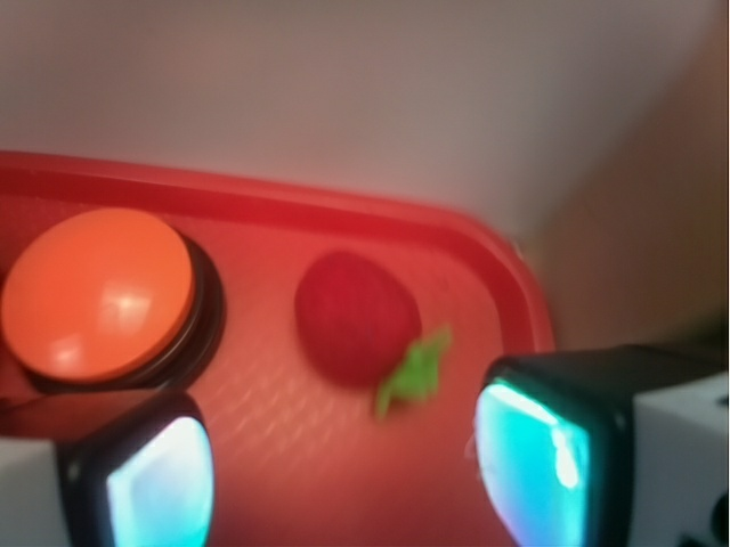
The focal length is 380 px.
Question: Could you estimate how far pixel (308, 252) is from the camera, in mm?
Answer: 201 mm

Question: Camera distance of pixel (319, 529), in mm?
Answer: 144 mm

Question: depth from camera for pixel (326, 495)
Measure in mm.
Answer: 150 mm

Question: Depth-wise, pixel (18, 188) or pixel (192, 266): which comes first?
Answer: pixel (192, 266)

